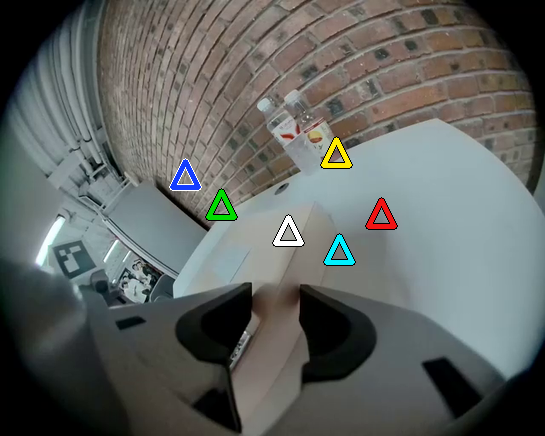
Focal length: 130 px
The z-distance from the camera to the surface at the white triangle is 12.6 centimeters.
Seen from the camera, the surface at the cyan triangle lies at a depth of 15.3 centimeters.
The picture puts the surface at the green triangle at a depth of 84.0 centimeters.
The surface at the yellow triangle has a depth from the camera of 29.0 centimeters.
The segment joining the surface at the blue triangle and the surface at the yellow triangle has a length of 88.5 centimeters.
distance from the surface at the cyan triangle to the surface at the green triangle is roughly 82.8 centimeters
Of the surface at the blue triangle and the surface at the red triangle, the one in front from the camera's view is the surface at the red triangle.
